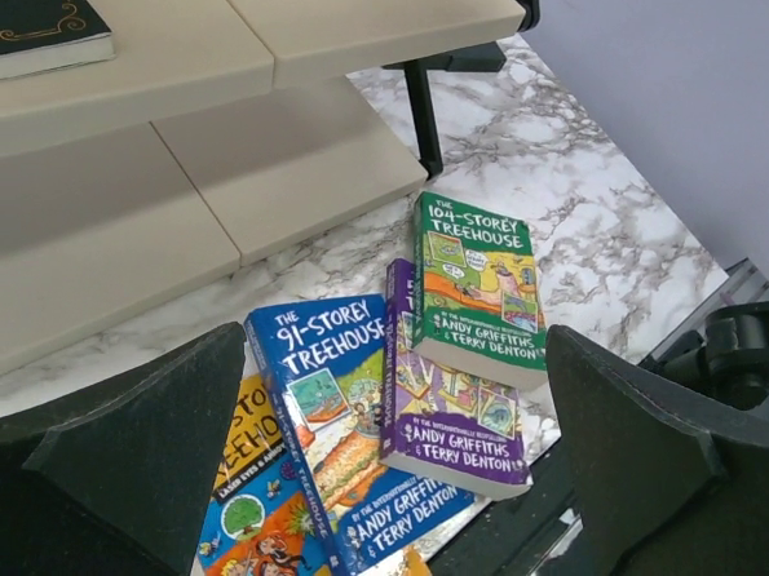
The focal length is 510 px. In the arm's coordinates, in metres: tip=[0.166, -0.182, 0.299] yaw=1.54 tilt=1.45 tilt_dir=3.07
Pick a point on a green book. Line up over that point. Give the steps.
Green book: pixel (478, 311)
Going straight down, the gripper lands at: (273, 486)
Offset right in the picture: about 0.156 m
Offset up in the picture: about 0.155 m
Picture right, in the arm's axes = (cos(yaw), sin(yaw)) = (cos(1.54), sin(1.54)) = (0.031, 1.000)
Picture up, in the arm's axes = (-sin(yaw), cos(yaw)) = (-1.000, 0.031)
Move = offset right * picture right + offset up * picture up = 0.156 * (0.031, 1.000) + 0.155 * (-1.000, 0.031) = (-0.150, 0.161) m
Target = tip + move = (0.166, -0.182) + (-0.150, 0.161) = (0.016, -0.021) m
Length of the move = sqrt((-0.150)^2 + 0.161^2) = 0.220 m
Lined up before the move (within 0.02 m)? 0.220 >= 0.02, so no
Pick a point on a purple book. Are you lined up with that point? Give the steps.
Purple book: pixel (449, 430)
Going straight down, the gripper lands at: (273, 486)
Offset right in the picture: about 0.126 m
Offset up in the picture: about 0.045 m
Picture right, in the arm's axes = (cos(yaw), sin(yaw)) = (cos(1.54), sin(1.54)) = (0.031, 1.000)
Picture up, in the arm's axes = (-sin(yaw), cos(yaw)) = (-1.000, 0.031)
Move = offset right * picture right + offset up * picture up = 0.126 * (0.031, 1.000) + 0.045 * (-1.000, 0.031) = (-0.041, 0.127) m
Target = tip + move = (0.166, -0.182) + (-0.041, 0.127) = (0.125, -0.055) m
Length of the move = sqrt((-0.041)^2 + 0.127^2) = 0.133 m
Lined up (within 0.02 m)? 0.133 >= 0.02, so no
